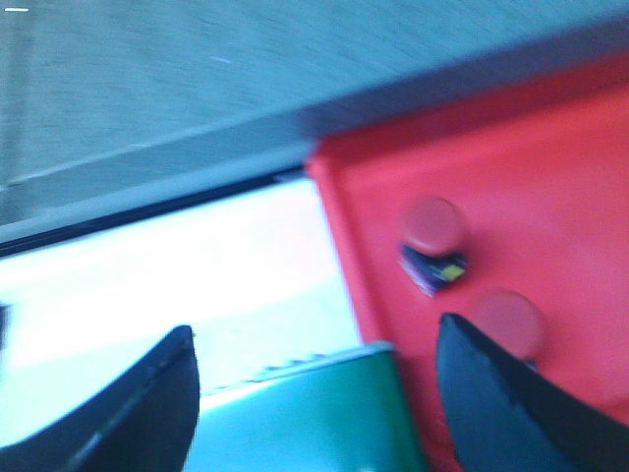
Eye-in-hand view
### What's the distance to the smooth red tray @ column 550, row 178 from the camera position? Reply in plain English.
Around 37.3 centimeters.

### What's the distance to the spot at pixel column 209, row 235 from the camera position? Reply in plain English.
Around 40.5 centimeters.

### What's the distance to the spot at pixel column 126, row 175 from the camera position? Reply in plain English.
Around 35.5 centimeters.

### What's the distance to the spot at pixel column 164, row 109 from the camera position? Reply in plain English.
Around 34.8 centimeters.

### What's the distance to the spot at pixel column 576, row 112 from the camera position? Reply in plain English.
Around 39.1 centimeters.

